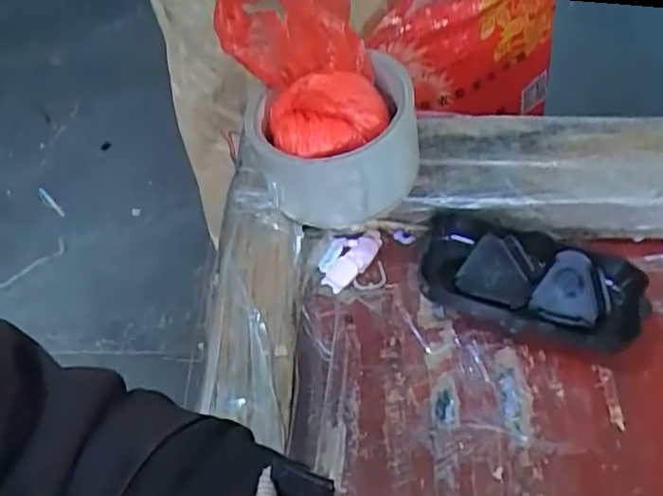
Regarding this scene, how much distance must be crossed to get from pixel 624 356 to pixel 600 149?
0.381 feet

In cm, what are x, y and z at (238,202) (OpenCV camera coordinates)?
(-5.3, -2.6, 36.1)

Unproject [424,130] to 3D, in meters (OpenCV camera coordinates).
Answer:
(0.055, -0.070, 0.379)

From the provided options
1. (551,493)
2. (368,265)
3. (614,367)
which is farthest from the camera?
(368,265)

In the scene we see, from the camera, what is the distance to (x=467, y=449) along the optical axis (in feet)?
0.96

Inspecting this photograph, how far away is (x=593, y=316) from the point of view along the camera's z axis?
32.4 centimetres

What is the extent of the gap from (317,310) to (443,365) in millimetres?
70

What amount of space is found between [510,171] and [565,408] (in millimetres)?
131

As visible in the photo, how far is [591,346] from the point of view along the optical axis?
0.31 metres

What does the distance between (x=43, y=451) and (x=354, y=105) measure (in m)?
0.20

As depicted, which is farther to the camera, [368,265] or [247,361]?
[368,265]

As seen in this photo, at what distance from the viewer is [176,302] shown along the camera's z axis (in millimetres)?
1271

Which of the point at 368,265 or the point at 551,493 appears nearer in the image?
the point at 551,493

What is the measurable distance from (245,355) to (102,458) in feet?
0.33

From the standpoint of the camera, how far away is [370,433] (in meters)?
0.30

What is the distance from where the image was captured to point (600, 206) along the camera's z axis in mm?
341

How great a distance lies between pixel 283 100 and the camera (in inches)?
13.57

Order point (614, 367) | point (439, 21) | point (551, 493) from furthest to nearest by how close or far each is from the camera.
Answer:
point (439, 21) → point (614, 367) → point (551, 493)

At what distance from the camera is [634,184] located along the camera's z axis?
344 mm

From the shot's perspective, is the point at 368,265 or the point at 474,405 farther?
the point at 368,265

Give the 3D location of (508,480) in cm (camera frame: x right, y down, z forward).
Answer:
(7.8, 10.3, 28.4)

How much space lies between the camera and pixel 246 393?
0.29 m

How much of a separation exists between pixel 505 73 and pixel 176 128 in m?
0.61
